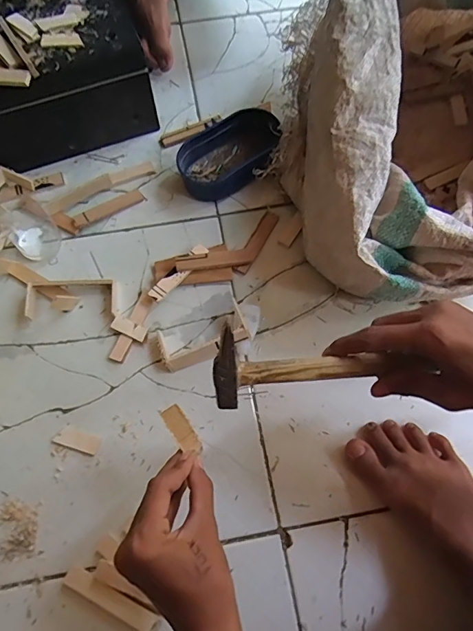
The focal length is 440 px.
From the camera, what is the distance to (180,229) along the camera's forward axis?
1.946 feet

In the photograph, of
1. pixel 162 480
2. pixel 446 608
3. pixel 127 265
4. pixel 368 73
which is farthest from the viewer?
pixel 127 265

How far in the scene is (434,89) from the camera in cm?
66.4

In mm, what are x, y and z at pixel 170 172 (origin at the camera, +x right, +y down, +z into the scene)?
(-94, -206, 627)

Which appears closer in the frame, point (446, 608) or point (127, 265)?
point (446, 608)

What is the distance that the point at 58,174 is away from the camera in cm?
61.2

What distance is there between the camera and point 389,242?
0.449 m

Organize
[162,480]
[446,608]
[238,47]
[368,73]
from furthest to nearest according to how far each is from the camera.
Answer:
[238,47] > [368,73] > [446,608] > [162,480]

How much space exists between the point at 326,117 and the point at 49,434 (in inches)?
18.68

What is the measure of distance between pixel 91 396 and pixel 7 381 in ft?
0.337

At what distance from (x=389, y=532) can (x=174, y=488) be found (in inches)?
9.58

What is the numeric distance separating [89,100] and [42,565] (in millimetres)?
569

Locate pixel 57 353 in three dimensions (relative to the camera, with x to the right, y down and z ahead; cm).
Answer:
(-21.7, 4.6, 52.8)

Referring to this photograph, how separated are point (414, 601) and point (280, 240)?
0.424 meters

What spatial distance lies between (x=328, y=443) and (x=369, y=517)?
0.084 m

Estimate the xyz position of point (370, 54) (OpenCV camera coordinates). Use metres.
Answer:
(0.149, -0.290, 0.484)

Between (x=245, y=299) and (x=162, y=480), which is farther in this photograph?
(x=245, y=299)

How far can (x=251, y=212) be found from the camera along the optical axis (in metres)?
0.607

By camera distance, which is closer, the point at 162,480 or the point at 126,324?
the point at 162,480

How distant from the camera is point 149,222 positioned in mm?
596

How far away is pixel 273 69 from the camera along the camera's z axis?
0.697 metres

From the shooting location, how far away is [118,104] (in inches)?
24.02

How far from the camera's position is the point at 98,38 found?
0.541 m
